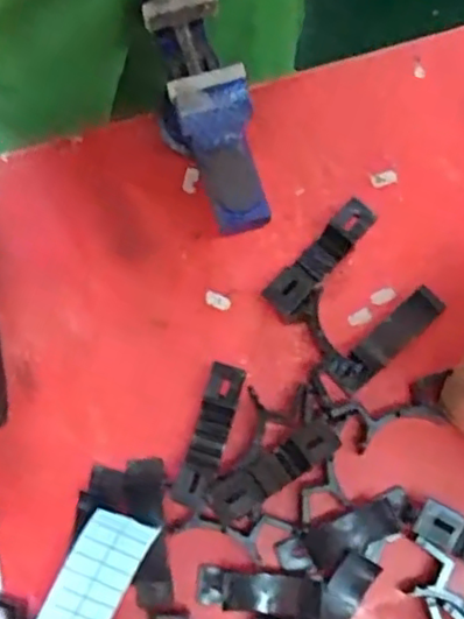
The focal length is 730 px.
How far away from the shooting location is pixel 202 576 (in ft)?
1.68

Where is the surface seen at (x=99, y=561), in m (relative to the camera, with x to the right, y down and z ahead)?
(-0.087, 0.165, 0.471)

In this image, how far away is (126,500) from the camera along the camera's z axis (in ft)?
1.68

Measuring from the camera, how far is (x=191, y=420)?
534 mm

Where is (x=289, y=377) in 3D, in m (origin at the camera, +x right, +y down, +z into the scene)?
(0.043, 0.051, 0.546)

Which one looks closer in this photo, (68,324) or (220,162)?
(220,162)

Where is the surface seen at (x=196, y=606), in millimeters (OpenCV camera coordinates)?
(-25, 210, 507)

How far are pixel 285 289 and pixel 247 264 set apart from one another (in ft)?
0.17

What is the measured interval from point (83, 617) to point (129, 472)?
102mm

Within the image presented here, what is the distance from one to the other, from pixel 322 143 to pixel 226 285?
0.14 m

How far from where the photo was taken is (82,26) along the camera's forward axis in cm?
54.9

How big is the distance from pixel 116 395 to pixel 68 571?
134 mm

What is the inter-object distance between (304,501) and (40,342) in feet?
0.76

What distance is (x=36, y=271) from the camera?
56.7 centimetres

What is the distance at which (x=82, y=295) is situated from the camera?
0.57 metres

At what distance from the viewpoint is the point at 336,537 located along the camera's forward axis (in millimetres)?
501

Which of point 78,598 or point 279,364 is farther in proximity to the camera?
point 279,364

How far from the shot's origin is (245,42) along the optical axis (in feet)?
2.22

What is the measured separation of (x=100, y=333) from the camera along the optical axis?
56.1 cm

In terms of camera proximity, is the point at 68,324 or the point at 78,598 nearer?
the point at 78,598

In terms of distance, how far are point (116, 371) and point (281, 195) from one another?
190mm
